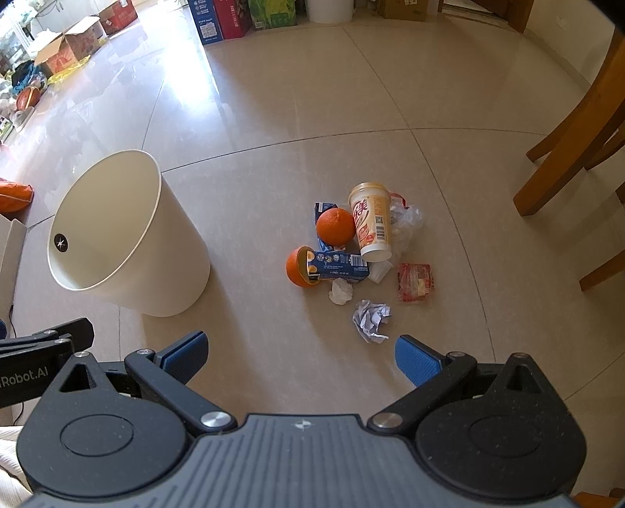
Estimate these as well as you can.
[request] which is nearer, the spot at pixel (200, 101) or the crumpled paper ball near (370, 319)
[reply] The crumpled paper ball near (370, 319)
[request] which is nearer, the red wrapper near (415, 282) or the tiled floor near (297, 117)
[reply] The red wrapper
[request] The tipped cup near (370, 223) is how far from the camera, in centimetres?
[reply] 48.1 cm
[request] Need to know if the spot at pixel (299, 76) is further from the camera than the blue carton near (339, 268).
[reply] Yes
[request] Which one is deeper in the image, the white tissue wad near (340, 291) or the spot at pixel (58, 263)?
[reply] The white tissue wad near (340, 291)
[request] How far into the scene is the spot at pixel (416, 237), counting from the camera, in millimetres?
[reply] 562 mm
